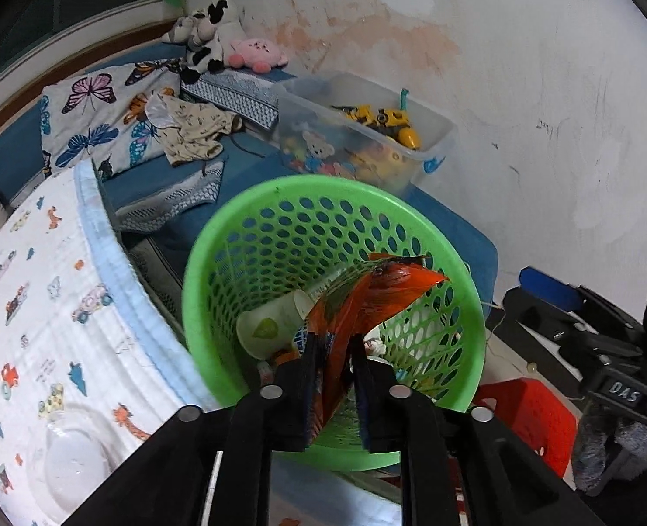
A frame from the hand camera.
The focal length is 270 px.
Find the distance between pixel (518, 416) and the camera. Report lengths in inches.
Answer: 14.0 in.
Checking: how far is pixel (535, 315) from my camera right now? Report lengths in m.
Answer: 0.109 m.
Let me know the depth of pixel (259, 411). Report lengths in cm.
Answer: 6.4 cm.
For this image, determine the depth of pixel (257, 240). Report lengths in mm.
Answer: 279 mm.
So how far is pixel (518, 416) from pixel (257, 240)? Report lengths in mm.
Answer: 558 mm.
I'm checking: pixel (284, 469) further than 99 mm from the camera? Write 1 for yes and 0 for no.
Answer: 1
